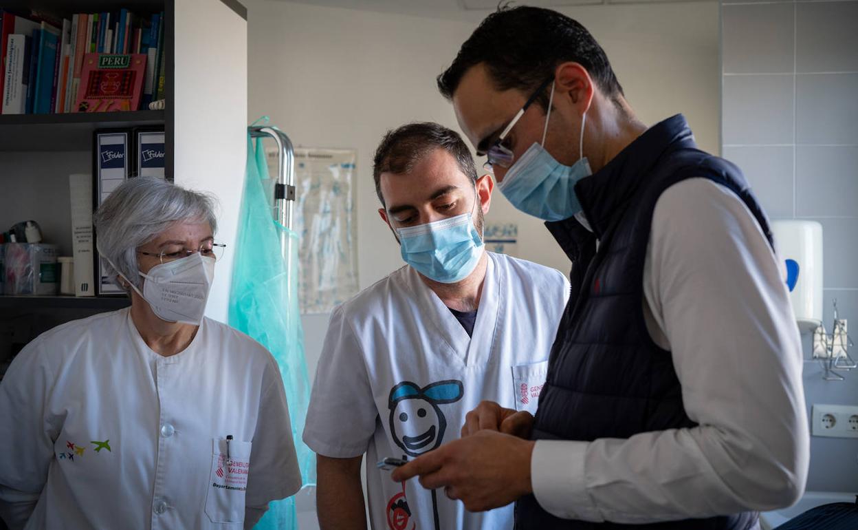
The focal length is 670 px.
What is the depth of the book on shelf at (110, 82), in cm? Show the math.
Opposite edges: (78, 85), (143, 85)
True size ≈ 17.3 cm
Size in pixels = 143 - 78 = 65 px
Distance from the camera = focal length × true size / size in pixels = 670 × 17.3 / 65 = 178.3 cm
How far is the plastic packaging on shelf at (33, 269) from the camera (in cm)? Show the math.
Opposite edges: (3, 269), (59, 269)
True size ≈ 15.9 cm
Size in pixels = 59 - 3 = 56 px
Distance from the camera = focal length × true size / size in pixels = 670 × 15.9 / 56 = 190.2 cm
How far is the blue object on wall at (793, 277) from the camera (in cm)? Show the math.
Opposite edges: (790, 259), (792, 291)
True size ≈ 11.4 cm
Size in pixels = √((792 - 790)² + (291 - 259)²) = 32 px
Distance from the camera = focal length × true size / size in pixels = 670 × 11.4 / 32 = 238.7 cm
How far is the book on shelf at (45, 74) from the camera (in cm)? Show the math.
Opposite edges: (49, 25), (41, 114)
True size ≈ 24.4 cm
Size in pixels = √((49 - 41)² + (114 - 25)²) = 89 px
Distance from the camera = focal length × true size / size in pixels = 670 × 24.4 / 89 = 183.7 cm
